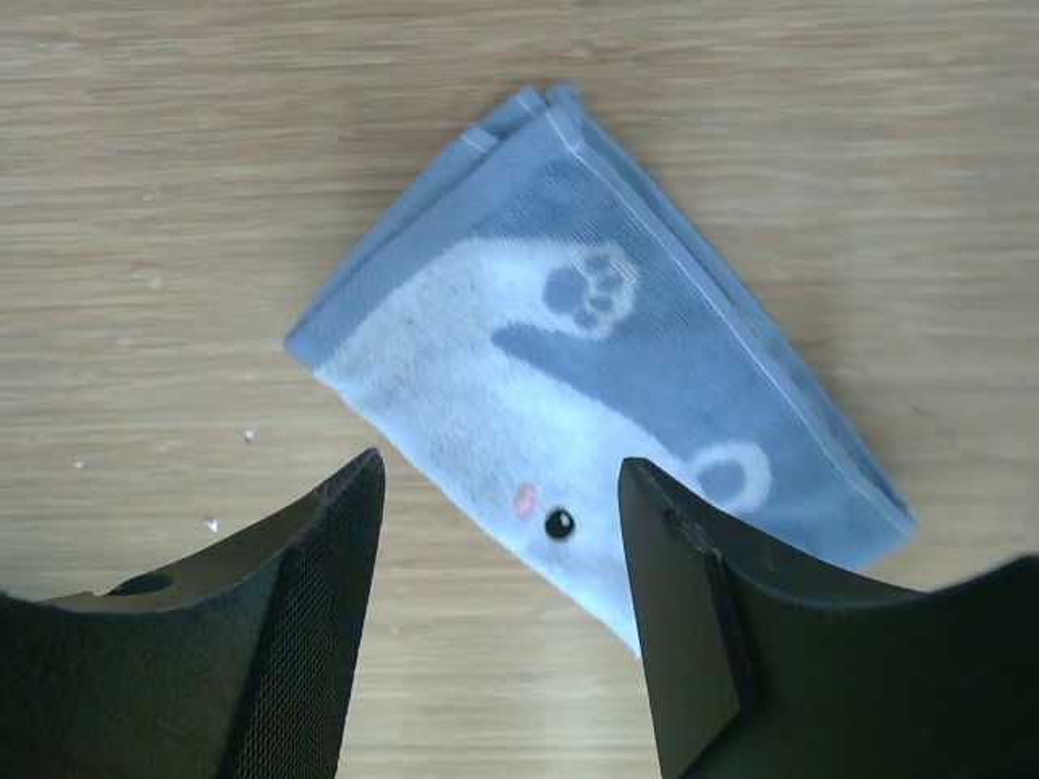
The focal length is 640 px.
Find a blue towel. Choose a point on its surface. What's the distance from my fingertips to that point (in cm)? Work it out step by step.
Where the fingertips would meet: at (506, 471), depth ≈ 14.9 cm
Blue towel: at (531, 325), depth ≈ 23.9 cm
Ahead = object depth - fingertip depth = 23.9 - 14.9 = 9.0 cm
Right of the fingertips ≈ 0.7 cm
Down from the fingertips ≈ -4.4 cm
Straight-line distance = √(ahead² + right² + down²) = √(9.0² + 0.7² + (-4.4)²) = 10.0 cm
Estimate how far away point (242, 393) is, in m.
0.267
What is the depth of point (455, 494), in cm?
24.9
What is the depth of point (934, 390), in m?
0.258
